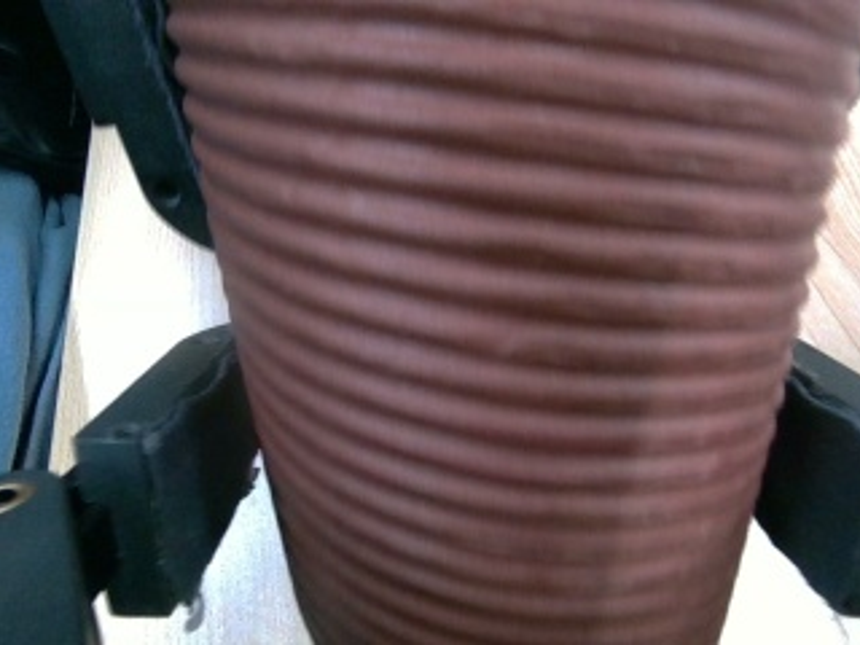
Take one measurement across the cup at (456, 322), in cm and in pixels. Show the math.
Actual size ≈ 5.9 cm
Edges: (235, 322), (796, 322)
Size in pixels = 796 − 235 = 561 px
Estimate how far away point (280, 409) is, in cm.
6.2
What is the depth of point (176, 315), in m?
0.201
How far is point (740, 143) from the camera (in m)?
0.046
